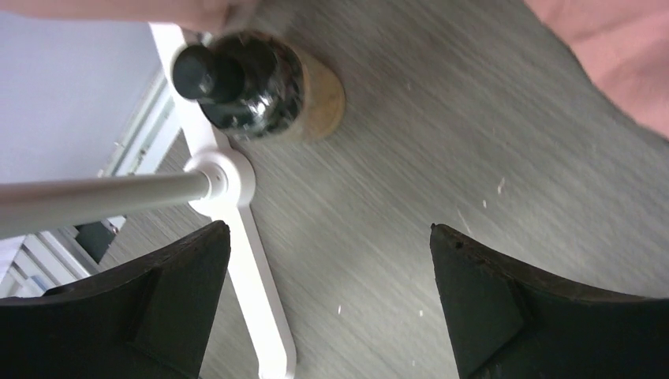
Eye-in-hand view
- the black-capped bottle at <252, 83> observed depth: 166 mm.
- the spot at pixel <613, 187> distance from lens: 231 mm.
- depth order the spot at pixel <397, 189> vs the spot at pixel <289, 131> - farther: The spot at pixel <397, 189>.
